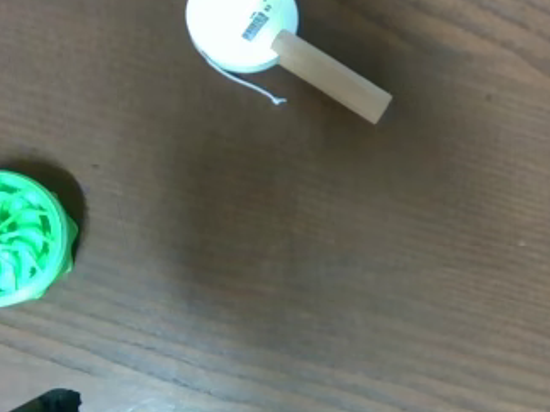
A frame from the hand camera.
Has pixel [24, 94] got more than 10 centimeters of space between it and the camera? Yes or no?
Yes.
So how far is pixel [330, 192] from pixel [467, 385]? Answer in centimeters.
~11.0 centimeters.
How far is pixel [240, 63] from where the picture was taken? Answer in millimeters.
~249 millimeters.
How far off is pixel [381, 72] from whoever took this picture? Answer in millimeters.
~264 millimeters.
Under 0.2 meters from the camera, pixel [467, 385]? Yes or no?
No.
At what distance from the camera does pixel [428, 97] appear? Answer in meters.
~0.264 meters.
